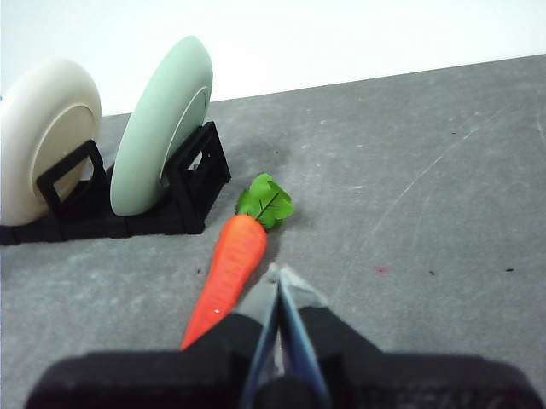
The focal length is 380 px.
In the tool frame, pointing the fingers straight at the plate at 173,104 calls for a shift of 90 millimetres left and 32 millimetres up.
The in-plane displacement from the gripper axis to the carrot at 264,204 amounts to 13 millimetres left and 56 millimetres down.
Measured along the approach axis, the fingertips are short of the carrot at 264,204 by 212 millimetres.
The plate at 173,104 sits 329 millimetres from the camera.
